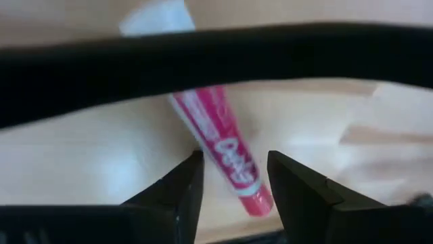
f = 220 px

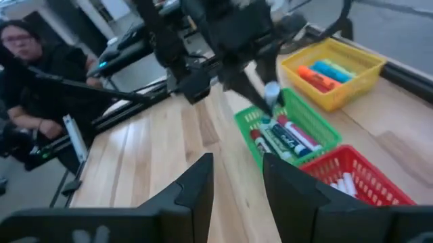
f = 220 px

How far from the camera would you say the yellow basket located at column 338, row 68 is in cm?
42.2 centimetres.
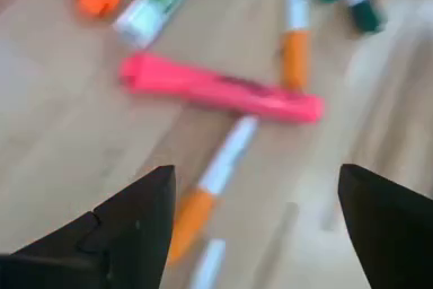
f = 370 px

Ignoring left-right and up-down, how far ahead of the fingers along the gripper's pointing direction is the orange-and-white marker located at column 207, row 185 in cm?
6.4 centimetres.
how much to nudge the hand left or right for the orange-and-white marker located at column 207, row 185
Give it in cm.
Left by 2.0 centimetres.
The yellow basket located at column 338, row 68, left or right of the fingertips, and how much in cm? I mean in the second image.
Right by 22.3 centimetres.
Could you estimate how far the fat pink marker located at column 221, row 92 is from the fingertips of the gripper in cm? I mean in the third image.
8.6 centimetres.
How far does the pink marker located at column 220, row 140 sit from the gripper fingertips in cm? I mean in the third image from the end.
3.0 centimetres.
